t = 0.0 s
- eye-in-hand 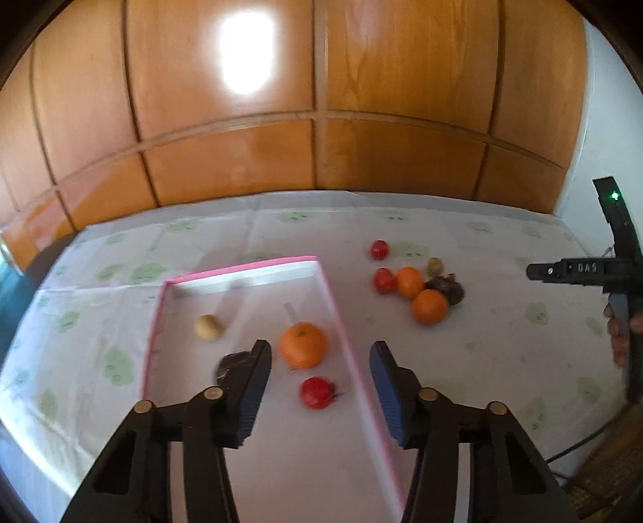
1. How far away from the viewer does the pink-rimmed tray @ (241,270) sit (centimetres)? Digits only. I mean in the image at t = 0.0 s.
27.1
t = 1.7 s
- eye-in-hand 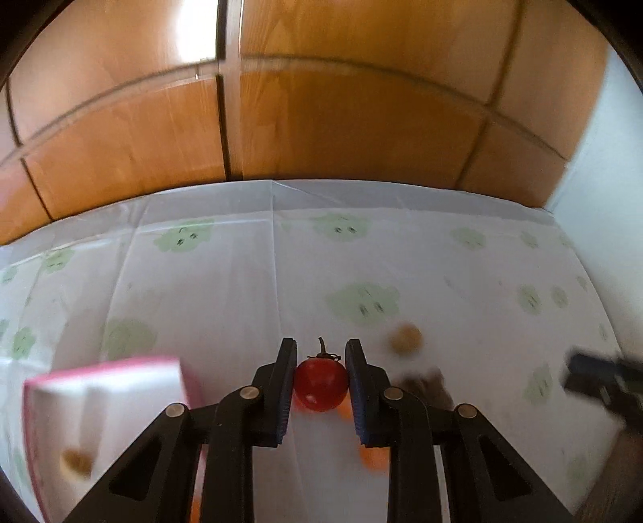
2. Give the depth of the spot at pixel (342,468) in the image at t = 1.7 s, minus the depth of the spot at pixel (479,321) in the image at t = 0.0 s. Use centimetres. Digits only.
-12.8
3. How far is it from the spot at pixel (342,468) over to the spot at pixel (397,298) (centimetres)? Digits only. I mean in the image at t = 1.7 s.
15.0
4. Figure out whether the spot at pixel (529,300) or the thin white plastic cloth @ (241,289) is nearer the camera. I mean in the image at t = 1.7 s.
thin white plastic cloth @ (241,289)
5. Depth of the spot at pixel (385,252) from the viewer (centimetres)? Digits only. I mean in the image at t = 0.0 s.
32.2
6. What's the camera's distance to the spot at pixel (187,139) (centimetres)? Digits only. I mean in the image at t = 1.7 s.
24.2
